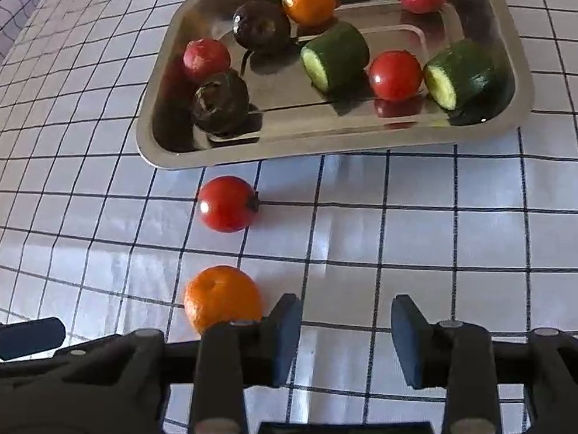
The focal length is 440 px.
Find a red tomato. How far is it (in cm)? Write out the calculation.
Pixel: (227, 203)
Opposite edges: (197, 204), (259, 204)
Apparent span = 259 - 197 = 62 px
Real span ≈ 3.7 cm
Distance from the camera = focal length × real span / apparent span = 440 × 3.7 / 62 = 26.3 cm
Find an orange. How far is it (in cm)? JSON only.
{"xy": [221, 293], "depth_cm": 21.3}
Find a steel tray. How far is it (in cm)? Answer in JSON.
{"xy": [293, 119], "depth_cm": 29.3}
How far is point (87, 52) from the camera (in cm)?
37.9
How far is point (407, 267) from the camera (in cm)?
23.7
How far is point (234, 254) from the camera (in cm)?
25.6
